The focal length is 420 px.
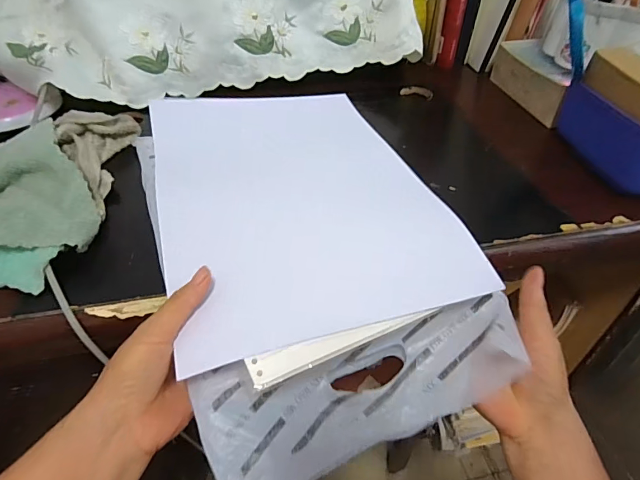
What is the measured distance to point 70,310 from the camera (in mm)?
358

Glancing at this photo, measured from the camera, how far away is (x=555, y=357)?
0.31 m

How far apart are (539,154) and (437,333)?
0.35 m

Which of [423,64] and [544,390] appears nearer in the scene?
[544,390]

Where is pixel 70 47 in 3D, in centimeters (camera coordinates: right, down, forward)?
(-35.9, -27.7, 59.9)

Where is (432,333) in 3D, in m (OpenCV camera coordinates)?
(0.096, 0.080, 0.356)

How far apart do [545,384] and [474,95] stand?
0.58 metres

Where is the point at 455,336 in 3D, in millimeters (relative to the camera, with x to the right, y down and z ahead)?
(114, 82, 352)

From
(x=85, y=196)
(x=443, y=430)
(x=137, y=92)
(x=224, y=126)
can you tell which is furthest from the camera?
(x=443, y=430)

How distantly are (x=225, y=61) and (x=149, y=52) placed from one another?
110 mm

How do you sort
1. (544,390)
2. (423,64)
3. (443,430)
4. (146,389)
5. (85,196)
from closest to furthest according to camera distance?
(146,389)
(544,390)
(85,196)
(423,64)
(443,430)

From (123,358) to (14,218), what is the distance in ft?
0.65

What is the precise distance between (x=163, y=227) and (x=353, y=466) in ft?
2.68

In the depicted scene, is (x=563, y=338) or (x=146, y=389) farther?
(x=563, y=338)

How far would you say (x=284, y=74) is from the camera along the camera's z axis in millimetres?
659

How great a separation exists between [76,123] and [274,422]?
443mm

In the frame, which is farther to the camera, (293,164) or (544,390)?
(293,164)

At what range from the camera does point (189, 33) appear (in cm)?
62.5

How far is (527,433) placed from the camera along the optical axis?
322 millimetres

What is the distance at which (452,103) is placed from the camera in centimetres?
79.6

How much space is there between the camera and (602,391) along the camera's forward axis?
2.835 feet

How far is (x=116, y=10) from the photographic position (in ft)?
1.93

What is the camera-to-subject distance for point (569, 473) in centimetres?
30.3
